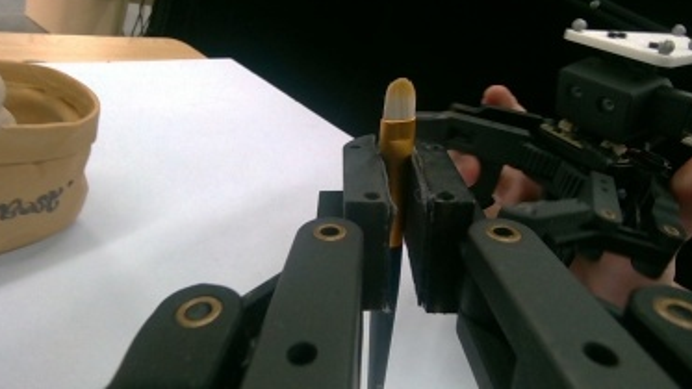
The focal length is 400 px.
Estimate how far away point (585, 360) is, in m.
0.047
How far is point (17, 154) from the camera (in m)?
0.177
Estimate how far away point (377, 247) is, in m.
0.082
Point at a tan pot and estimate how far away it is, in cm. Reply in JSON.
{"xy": [21, 167], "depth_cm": 18.2}
